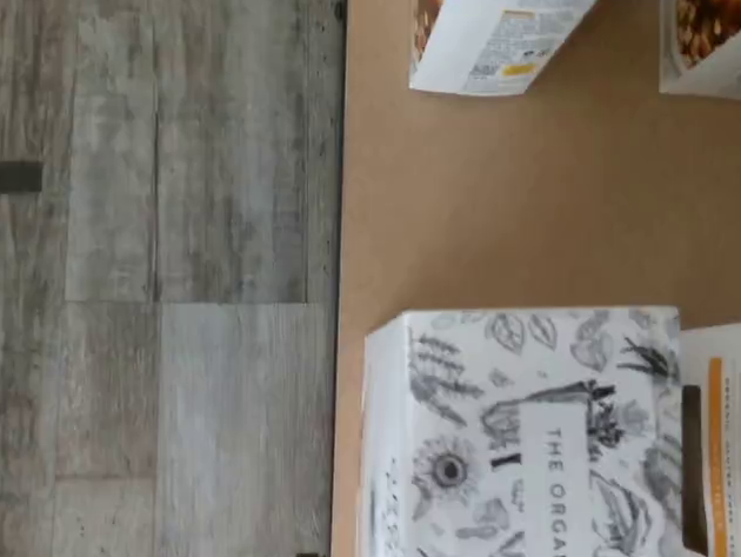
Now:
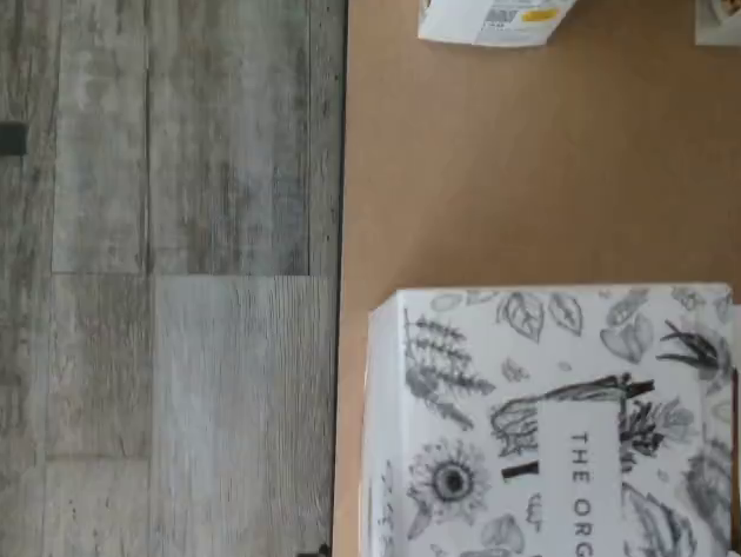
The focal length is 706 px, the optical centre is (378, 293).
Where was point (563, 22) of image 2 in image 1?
[540, 75]
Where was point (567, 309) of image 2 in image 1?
[543, 327]
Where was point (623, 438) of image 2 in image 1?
[590, 433]
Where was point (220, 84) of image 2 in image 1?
[224, 126]
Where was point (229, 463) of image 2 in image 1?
[231, 481]
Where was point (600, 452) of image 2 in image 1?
[571, 445]
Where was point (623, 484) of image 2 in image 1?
[591, 471]
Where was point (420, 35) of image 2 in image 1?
[411, 86]
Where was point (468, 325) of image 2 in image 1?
[462, 341]
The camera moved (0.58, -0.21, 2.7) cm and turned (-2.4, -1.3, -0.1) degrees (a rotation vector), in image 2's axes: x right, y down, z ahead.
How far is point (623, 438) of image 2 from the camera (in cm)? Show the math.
In image 1: (590, 433)
Lens distortion: small
With the camera's turn undone = (590, 433) rotated by (2.4, 1.3, 0.1) degrees = (606, 404)
Shift in y = 404 - 438 = -34 px
Pixels from centre = 404 - 293 = 111 px
Depth = (focal length × move down - pixels from centre × move ahead) / shift = (706 × (-0.21) - 111 × 2.7) / (-34) = (-148.26 - 299.7) / (-34) = -447.96 / (-34) = 13.2 cm
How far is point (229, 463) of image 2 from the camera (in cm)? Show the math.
In image 1: (231, 481)
Lens distortion: small
With the camera's turn undone = (231, 481) rotated by (2.4, 1.3, 0.1) degrees = (249, 449)
Shift in x = 249 - 229 = 20 px
Pixels from centre = 249 - 378 = -129 px
Depth = (focal length × move right - pixels from centre × move ahead) / shift = (706 × 0.58 - (-129) × 2.7) / 20 = (409.48 - (-348.3)) / 20 = 757.78 / 20 = 37.9 cm
